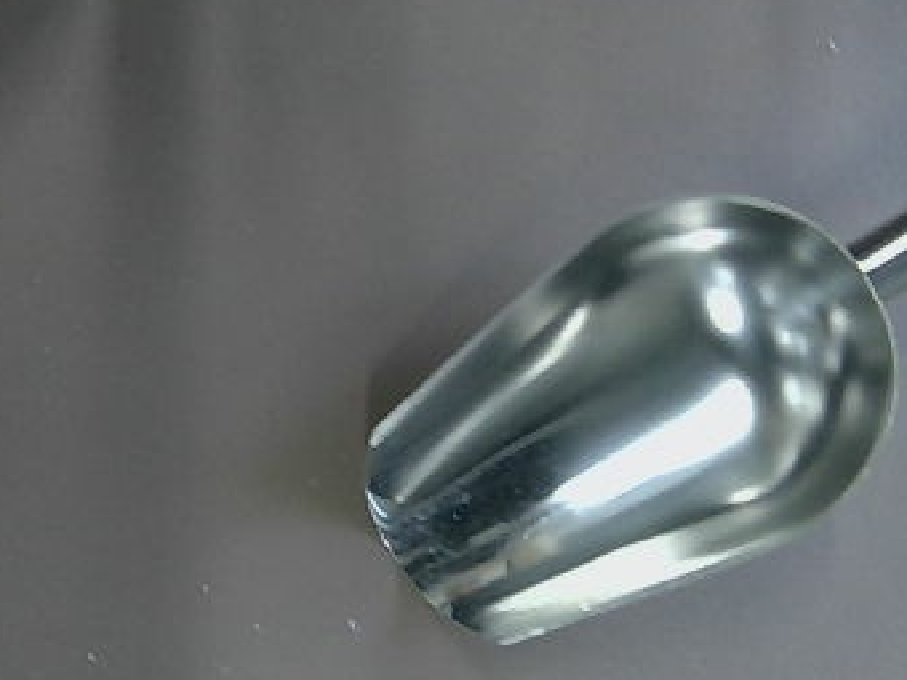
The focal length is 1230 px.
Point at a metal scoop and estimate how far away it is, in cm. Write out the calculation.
Position in the image: (684, 390)
Endpoints: (697, 201), (876, 443)
Span in the image = sqrt((876 - 697)^2 + (443 - 201)^2) = 301 px
True span: about 8.0 cm
Depth = focal length * true span / span in the image = 1230 * 8.0 / 301 = 32.7 cm
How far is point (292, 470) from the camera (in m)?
0.357
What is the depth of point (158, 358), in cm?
35.6
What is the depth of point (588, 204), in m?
0.364
